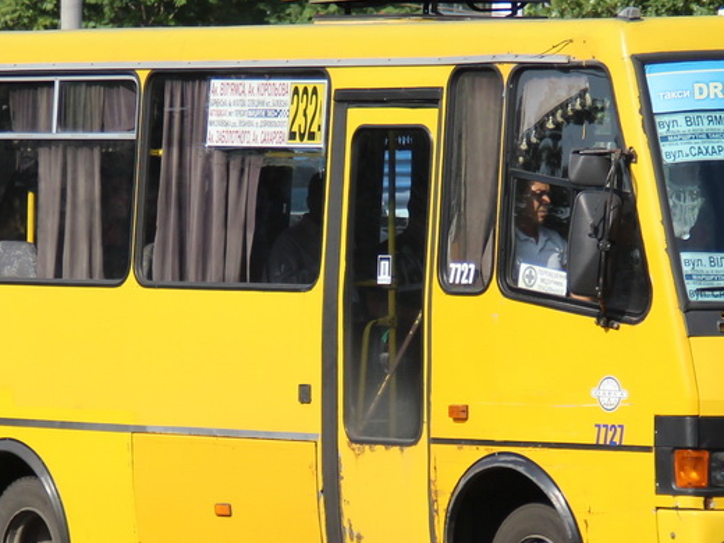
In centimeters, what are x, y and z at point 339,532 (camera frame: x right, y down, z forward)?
(-10, 111, 1019)

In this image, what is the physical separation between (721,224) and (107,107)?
3.48 m

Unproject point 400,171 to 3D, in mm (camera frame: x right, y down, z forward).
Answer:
(163, -422, 10155)

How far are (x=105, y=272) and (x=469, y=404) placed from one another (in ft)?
7.64

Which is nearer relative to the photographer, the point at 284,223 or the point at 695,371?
the point at 695,371

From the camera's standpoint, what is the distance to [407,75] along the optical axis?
10.2 meters

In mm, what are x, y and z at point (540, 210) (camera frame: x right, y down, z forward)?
(717, -243, 9579)

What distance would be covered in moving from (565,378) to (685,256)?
0.69m

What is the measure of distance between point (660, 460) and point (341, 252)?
197cm

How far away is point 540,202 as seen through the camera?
9586 millimetres

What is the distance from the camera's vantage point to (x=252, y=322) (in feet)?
34.6

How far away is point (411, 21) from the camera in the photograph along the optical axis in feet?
34.2

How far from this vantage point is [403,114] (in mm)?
10165

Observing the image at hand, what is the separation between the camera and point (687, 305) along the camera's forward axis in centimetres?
893

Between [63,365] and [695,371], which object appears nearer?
[695,371]

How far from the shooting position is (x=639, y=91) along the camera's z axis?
30.3 feet

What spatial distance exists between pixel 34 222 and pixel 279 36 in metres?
1.74

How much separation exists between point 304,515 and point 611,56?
2.45m

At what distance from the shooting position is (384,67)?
33.6ft

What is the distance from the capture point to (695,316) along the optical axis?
892 centimetres
